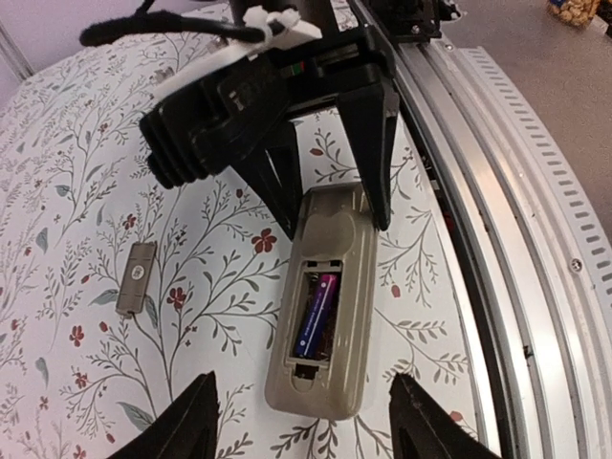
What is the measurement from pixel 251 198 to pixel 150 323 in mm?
119

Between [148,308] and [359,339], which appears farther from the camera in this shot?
[148,308]

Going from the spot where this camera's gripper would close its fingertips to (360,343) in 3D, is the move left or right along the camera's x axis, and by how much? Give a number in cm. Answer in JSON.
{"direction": "right", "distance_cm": 2.7}

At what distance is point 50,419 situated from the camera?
0.553ft

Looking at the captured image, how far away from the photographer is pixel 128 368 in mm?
188

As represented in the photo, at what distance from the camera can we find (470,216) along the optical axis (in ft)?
0.705

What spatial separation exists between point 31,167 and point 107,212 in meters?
0.199

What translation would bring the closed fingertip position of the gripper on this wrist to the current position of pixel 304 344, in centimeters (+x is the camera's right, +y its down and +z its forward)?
(0.0, 0.6, 5.6)

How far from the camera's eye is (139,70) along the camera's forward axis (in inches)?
15.11

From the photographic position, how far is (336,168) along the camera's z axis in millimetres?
250

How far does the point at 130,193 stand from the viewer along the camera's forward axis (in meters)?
0.265

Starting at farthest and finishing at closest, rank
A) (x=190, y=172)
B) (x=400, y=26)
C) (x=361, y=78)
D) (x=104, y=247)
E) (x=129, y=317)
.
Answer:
(x=400, y=26) → (x=104, y=247) → (x=129, y=317) → (x=361, y=78) → (x=190, y=172)

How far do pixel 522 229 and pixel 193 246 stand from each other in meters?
0.246

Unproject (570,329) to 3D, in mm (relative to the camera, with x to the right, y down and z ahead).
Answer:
(181, 71, 162)

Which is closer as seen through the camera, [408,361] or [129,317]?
[408,361]

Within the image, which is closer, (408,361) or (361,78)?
(361,78)

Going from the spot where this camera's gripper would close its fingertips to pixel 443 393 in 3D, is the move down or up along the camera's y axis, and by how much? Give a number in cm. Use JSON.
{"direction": "down", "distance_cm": 4.6}

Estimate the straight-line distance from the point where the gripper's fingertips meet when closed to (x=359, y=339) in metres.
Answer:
0.059

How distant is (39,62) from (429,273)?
34.47 inches

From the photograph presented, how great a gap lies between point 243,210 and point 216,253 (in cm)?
3.9

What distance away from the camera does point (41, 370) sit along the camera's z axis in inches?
7.44

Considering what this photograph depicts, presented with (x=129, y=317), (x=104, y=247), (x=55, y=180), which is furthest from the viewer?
(x=55, y=180)

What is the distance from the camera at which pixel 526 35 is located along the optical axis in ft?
1.108

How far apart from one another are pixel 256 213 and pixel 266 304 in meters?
0.069

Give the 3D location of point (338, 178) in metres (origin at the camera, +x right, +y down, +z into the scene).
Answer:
(0.026, -0.035, 0.245)

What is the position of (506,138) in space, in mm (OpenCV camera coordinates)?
(181, -77, 245)

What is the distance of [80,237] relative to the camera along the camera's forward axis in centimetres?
24.9
